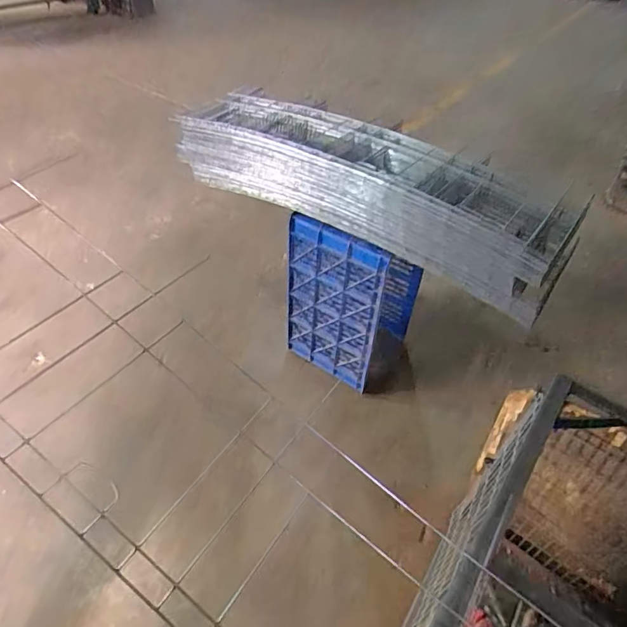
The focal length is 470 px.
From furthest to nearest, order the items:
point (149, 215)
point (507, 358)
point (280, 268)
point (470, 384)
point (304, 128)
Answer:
point (149, 215) → point (280, 268) → point (507, 358) → point (470, 384) → point (304, 128)

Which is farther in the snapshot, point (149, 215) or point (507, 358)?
point (149, 215)

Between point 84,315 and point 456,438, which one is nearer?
point 456,438

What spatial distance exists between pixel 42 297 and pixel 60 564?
49.85 inches

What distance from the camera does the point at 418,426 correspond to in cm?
162.3

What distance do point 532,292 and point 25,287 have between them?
2.12 m

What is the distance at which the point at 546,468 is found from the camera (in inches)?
44.50

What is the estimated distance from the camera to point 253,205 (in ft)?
7.93

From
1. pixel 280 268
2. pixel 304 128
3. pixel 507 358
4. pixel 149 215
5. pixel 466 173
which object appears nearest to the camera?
pixel 466 173

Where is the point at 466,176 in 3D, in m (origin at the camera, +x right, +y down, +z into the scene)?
(0.403, -0.362, 1.241)

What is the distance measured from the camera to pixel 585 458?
1032mm

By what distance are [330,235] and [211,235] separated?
108.6cm

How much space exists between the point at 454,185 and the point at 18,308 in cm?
195.2

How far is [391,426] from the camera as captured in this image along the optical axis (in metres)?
1.65

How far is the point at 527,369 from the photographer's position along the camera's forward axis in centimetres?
190.8

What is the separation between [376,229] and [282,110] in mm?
585

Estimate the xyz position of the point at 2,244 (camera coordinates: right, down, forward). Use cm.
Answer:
(-139.1, -31.0, 210.6)

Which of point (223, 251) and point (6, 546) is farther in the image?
point (223, 251)

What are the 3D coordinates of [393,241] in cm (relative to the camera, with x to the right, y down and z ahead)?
(21.3, -19.1, 125.2)

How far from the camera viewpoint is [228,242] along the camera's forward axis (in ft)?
7.43

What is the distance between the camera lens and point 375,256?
1.32 m

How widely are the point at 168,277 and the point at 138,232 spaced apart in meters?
0.32

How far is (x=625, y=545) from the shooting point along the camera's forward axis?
1.10 metres
